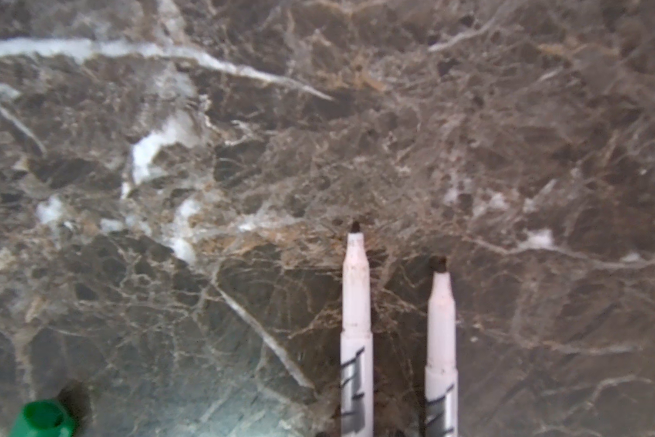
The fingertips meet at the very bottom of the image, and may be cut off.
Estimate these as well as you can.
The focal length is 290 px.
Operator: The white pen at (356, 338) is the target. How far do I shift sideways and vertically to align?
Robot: Correction is 0.1 cm right and 2.6 cm up.
